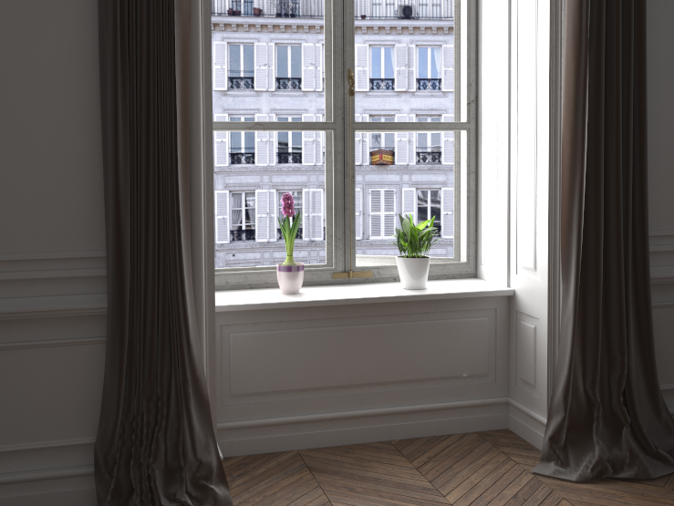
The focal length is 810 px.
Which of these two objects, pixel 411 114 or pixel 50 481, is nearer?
pixel 50 481

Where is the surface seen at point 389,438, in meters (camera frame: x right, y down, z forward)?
(0.25, 0.86, 3.87)

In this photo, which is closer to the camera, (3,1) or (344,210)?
(3,1)

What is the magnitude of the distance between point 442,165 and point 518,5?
10.9 ft

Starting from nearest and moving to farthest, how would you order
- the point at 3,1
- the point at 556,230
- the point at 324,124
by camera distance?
the point at 3,1 < the point at 556,230 < the point at 324,124

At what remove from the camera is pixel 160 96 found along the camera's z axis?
2.97m

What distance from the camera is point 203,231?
314 cm

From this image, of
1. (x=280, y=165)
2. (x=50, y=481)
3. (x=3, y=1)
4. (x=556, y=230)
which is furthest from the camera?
(x=280, y=165)

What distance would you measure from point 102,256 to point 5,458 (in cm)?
84

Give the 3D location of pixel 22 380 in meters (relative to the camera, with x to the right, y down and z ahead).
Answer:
(-1.19, 0.48, 3.05)

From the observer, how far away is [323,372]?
3.75 m

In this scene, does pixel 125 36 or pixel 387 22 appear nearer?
pixel 125 36

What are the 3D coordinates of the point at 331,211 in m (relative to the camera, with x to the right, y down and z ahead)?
(-0.03, -0.22, 4.15)

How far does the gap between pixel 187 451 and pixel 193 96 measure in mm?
1355

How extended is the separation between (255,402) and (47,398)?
3.14 ft

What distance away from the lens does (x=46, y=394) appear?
3078 millimetres

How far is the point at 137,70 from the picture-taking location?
2990 millimetres

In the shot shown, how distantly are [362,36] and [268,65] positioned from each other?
0.85 meters

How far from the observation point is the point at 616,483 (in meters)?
3.39

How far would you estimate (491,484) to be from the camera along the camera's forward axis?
337 centimetres

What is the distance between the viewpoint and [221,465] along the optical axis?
3.15 m

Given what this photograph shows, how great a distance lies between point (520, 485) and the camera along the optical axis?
336 cm

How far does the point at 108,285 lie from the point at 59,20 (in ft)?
3.32
